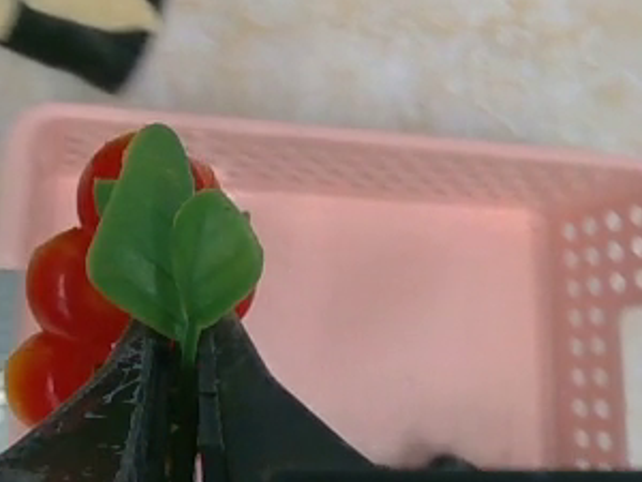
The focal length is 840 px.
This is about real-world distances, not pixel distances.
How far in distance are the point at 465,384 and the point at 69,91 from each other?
24.6 centimetres

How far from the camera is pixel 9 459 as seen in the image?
0.078 m

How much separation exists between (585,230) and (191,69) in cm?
21.3

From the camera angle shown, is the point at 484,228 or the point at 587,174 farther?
the point at 484,228

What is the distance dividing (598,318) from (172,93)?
23.8cm

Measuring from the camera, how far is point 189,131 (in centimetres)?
33.2

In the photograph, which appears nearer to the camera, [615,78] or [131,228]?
[131,228]

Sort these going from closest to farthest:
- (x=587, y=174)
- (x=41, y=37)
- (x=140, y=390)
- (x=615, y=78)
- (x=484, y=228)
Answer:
(x=140, y=390), (x=41, y=37), (x=587, y=174), (x=484, y=228), (x=615, y=78)

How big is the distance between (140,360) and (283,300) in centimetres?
30.4

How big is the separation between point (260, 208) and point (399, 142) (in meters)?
0.090

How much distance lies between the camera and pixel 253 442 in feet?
0.279

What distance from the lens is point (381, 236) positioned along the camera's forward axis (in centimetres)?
43.6

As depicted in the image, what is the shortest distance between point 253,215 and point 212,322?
0.291 meters

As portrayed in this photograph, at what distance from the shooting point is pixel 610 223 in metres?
0.423

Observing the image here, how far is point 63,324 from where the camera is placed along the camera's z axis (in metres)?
0.157

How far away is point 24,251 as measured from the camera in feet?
0.981

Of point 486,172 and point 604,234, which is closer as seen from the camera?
point 486,172

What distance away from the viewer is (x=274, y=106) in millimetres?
430

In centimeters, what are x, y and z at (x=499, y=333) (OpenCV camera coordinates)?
(9.1, 4.7, 45.0)

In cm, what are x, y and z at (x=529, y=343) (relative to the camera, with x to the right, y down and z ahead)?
(10.7, 5.3, 45.5)

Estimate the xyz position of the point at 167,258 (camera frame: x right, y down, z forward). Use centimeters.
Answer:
(-2.3, 0.2, 12.2)

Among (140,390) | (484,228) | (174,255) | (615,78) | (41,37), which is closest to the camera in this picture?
(140,390)

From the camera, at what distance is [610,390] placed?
0.427m
